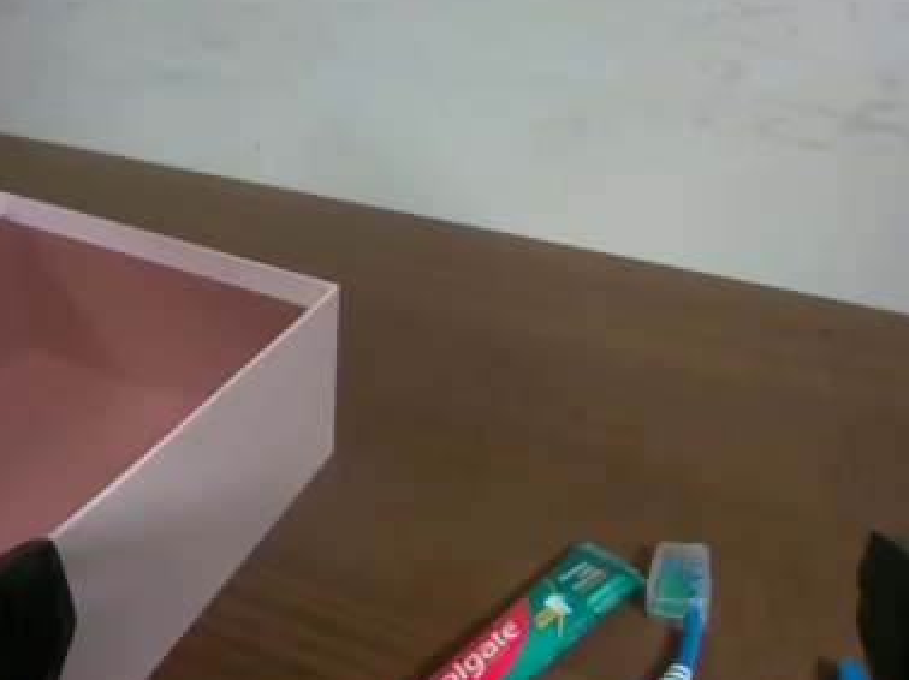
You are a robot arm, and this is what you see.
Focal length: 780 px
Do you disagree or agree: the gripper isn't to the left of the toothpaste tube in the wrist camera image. Disagree.
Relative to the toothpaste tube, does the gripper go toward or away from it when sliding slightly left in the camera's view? Away from.
